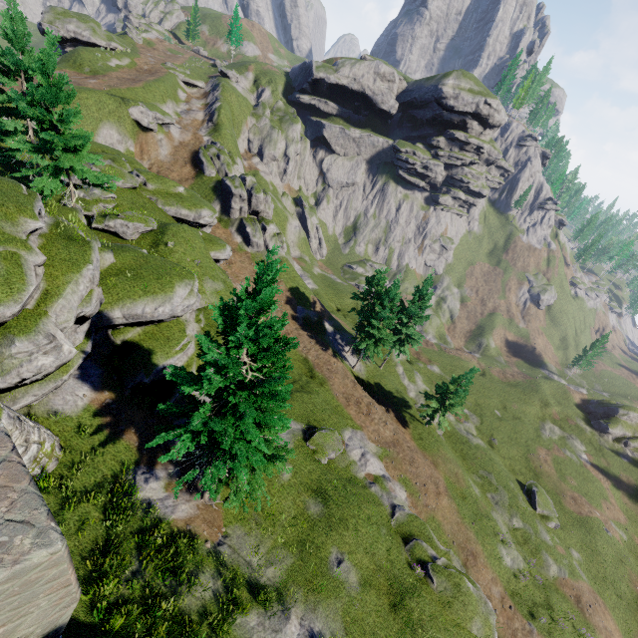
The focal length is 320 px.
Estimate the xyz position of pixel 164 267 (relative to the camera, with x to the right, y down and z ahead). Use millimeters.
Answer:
(-9769, -3256, 20234)

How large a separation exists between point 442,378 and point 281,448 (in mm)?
47088

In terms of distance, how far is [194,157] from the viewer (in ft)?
166

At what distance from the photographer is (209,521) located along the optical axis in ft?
52.7

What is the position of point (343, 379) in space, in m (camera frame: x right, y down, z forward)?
(2.86, 7.05, 37.31)

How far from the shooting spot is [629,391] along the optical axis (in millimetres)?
74688

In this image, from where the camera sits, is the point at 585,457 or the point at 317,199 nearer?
the point at 585,457

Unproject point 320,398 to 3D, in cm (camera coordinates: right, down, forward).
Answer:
(15, 814, 3278)

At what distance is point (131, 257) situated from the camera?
20.0 m

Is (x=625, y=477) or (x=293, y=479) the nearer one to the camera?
(x=293, y=479)

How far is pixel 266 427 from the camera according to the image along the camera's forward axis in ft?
47.9

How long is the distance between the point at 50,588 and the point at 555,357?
9662 cm

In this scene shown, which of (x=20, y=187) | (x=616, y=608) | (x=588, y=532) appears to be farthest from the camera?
(x=588, y=532)

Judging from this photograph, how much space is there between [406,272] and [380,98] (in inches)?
1493

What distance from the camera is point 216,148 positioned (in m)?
50.6

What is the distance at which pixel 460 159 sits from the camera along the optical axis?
237 ft

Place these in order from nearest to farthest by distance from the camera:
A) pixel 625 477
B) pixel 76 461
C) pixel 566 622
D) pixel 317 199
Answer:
pixel 76 461 < pixel 566 622 < pixel 625 477 < pixel 317 199

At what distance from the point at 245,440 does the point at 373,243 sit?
68.7 meters

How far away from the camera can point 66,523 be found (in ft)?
38.1

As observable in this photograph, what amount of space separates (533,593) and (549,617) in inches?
64.1

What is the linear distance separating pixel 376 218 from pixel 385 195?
5662mm

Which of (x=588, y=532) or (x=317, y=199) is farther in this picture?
(x=317, y=199)

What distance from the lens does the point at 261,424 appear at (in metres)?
14.7
